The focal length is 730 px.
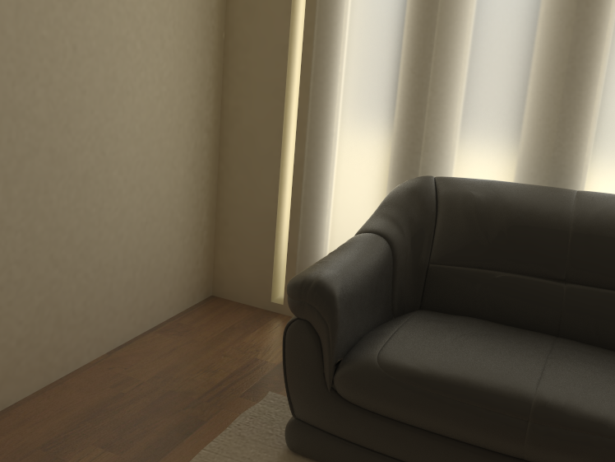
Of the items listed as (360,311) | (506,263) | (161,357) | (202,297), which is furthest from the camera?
(202,297)

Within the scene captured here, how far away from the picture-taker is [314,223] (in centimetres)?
346

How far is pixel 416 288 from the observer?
2819mm

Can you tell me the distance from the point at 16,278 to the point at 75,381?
53cm

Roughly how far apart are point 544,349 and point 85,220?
1.77 metres

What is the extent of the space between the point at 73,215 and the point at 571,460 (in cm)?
193

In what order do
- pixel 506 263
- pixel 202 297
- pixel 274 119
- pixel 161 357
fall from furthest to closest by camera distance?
pixel 202 297, pixel 274 119, pixel 161 357, pixel 506 263

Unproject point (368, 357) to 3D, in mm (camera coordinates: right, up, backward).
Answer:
(197, -405, -2348)

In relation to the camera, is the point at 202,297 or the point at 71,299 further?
the point at 202,297

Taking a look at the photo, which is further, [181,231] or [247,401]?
[181,231]

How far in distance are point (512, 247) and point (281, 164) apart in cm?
129

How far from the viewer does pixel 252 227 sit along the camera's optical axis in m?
3.65

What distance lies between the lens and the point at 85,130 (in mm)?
2770

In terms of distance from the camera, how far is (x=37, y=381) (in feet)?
9.27

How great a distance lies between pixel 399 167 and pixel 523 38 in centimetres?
75

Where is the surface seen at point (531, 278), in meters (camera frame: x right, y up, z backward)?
(0.81, -0.17, -2.62)

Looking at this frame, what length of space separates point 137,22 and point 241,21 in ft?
2.11

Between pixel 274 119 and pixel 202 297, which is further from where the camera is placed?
pixel 202 297

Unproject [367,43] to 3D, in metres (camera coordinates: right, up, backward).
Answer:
(0.26, 0.82, -3.14)

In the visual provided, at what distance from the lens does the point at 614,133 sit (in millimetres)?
2779

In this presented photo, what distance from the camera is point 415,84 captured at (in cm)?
309

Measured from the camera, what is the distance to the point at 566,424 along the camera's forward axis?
2.06 metres

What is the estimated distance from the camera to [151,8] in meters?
2.96
